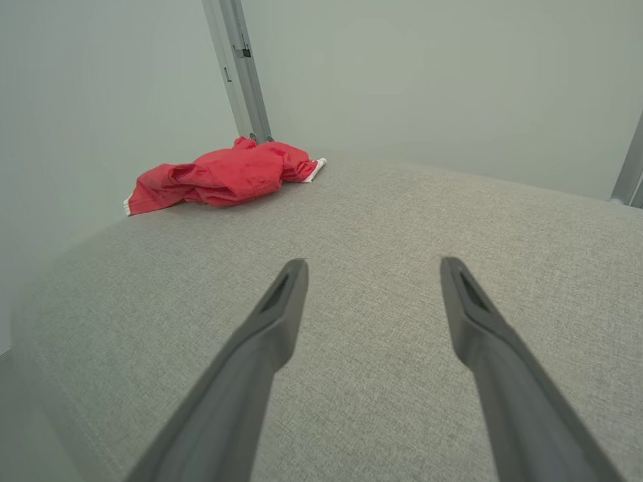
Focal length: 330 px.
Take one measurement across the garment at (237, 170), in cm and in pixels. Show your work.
Physical span ≈ 26.7 cm
Edge pixels: (125, 207), (302, 150)
Span in pixels = √((302 − 125)² + (207 − 150)²) = 186 px
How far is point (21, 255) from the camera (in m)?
0.63
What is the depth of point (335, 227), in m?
0.37
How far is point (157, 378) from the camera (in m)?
0.25
